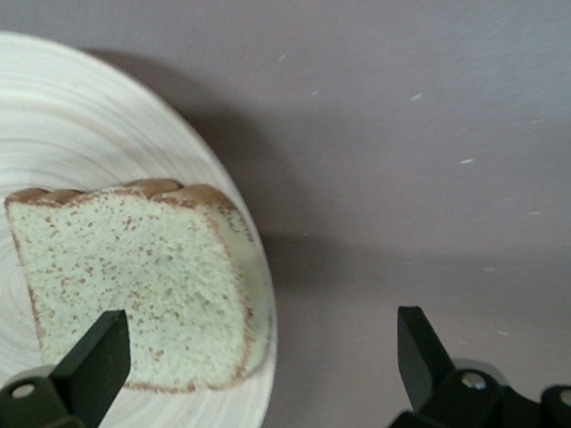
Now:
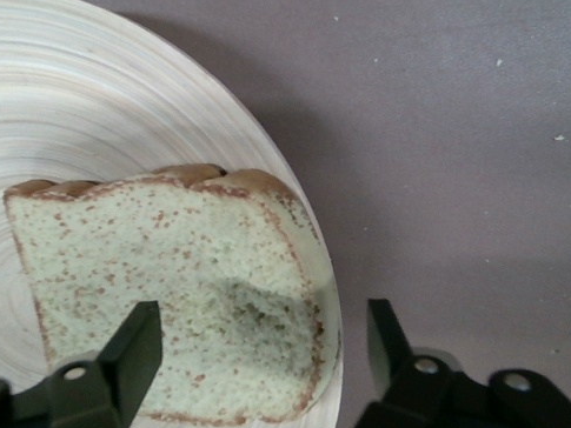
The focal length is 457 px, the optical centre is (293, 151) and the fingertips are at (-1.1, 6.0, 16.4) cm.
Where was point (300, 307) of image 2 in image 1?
[235, 296]
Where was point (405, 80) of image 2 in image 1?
[338, 109]
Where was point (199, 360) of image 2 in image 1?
[159, 338]
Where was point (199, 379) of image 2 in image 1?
[159, 354]
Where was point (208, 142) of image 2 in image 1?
[169, 161]
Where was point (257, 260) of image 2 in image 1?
[202, 257]
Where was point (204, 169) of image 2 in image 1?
[164, 184]
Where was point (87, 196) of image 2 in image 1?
[72, 204]
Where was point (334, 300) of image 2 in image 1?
[266, 290]
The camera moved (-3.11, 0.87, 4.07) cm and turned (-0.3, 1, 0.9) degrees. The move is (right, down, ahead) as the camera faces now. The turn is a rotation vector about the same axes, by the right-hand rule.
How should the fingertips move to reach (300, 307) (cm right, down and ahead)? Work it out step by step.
Same point in image 1: (235, 296)
Lens distortion: small
Corrected for the turn = (235, 296) rotated by (0.3, -1, -0.9) degrees = (229, 295)
Parallax in x = 229 - 300 = -71 px
Pixels from centre = 229 - 293 = -64 px
Depth = (focal length · move right - pixels from centre · move ahead) / parallax = (457 · (-3.11) - (-64) · 4.07) / (-71) = (-1421.27 - (-260.48)) / (-71) = -1160.79 / (-71) = 16.3 cm
Right of the camera = (x - centre x) · depth / focal length = (300 - 293) · 16.3 / 457 = 0.2 cm
Down from the camera = (y - centre y) · depth / focal length = (307 - 151) · 16.3 / 457 = 5.6 cm
From the fingertips = (right, down, depth) - fingertips = (0.2, 5.6, 16.3) - (-1.1, 6.0, 16.4) = (1.3, -0.4, -0.1) cm
Is that point where the fingertips would close? yes
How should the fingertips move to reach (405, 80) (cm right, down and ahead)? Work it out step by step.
Same point in image 1: (338, 109)
Lens distortion: small
Corrected for the turn = (338, 109) rotated by (0.3, -1, -0.9) degrees = (329, 106)
Parallax in x = 329 - 405 = -76 px
Pixels from centre = 329 - 293 = 36 px
Depth = (focal length · move right - pixels from centre · move ahead) / parallax = (457 · (-3.11) - 36 · 4.07) / (-76) = (-1421.27 - 146.52) / (-76) = -1567.79 / (-76) = 20.6 cm
Right of the camera = (x - centre x) · depth / focal length = (405 - 293) · 20.6 / 457 = 5.0 cm
Down from the camera = (y - centre y) · depth / focal length = (80 - 151) · 20.6 / 457 = -3.2 cm
From the fingertips = (right, down, depth) - fingertips = (5.0, -3.2, 20.6) - (-1.1, 6.0, 16.4) = (6.1, -9.2, 4.2) cm
Is that point where the fingertips would close? no
